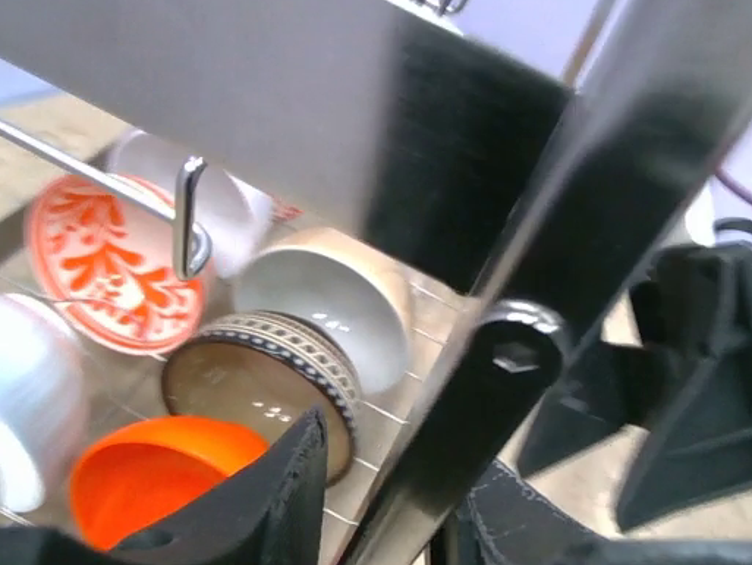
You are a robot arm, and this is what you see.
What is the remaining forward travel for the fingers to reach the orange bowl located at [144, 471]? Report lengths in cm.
5.3 cm
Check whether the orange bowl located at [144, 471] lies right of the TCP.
No
